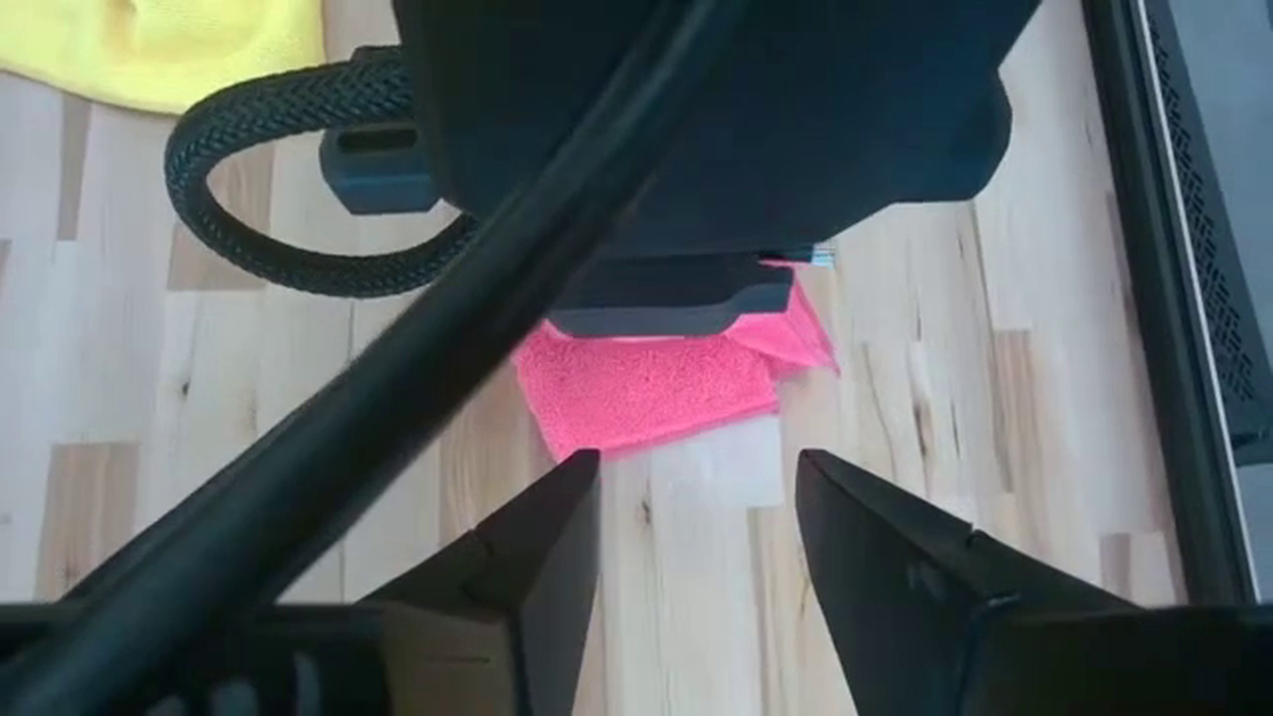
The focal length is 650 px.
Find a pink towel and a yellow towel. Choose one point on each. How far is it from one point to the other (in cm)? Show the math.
Pink towel: pixel (625, 394), depth ≈ 33.2 cm
Yellow towel: pixel (134, 52), depth ≈ 32.7 cm
Gap in the image plane ≈ 30.5 cm
Depth gap = 33.2 - 32.7 = 0.5 cm
Total distance = sqrt(gap in the image plane^2 + depth gap^2) = sqrt(30.5^2 + 0.5^2) = 30.5 cm
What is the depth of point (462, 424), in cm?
32.5
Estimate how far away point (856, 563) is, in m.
0.083
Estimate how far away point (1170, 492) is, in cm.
36.3
